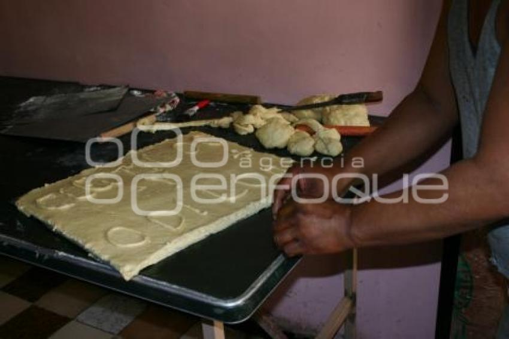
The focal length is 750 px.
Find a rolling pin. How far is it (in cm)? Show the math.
Pixel: (343, 130)
Edge pixels: (295, 128), (374, 130)
Span in pixels = sqrt((374 - 295)**2 + (130 - 128)**2) = 79 px
Physical span ~ 17.7 cm
Depth = focal length * physical span / span in pixels = 750 * 17.7 / 79 = 168.0 cm
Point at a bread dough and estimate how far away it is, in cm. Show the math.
Pixel: (155, 197)
Edge pixels: (26, 214), (284, 170)
Span in pixels = sqrt((284 - 26)**2 + (214 - 170)**2) = 262 px
Physical span ~ 50.0 cm
Depth = focal length * physical span / span in pixels = 750 * 50.0 / 262 = 143.1 cm
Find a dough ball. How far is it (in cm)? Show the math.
Pixel: (346, 115)
Edge pixels: (322, 115), (367, 115)
Span in pixels = 367 - 322 = 45 px
Physical span ~ 10.2 cm
Depth = focal length * physical span / span in pixels = 750 * 10.2 / 45 = 170.0 cm
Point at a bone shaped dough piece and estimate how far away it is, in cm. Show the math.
Pixel: (187, 124)
Edge pixels: (139, 127), (232, 120)
Span in pixels = sqrt((232 - 139)**2 + (127 - 120)**2) = 93 px
Physical span ~ 22.3 cm
Depth = focal length * physical span / span in pixels = 750 * 22.3 / 93 = 179.8 cm
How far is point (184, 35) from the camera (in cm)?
201.9
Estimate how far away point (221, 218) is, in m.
1.37
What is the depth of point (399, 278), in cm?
195.4
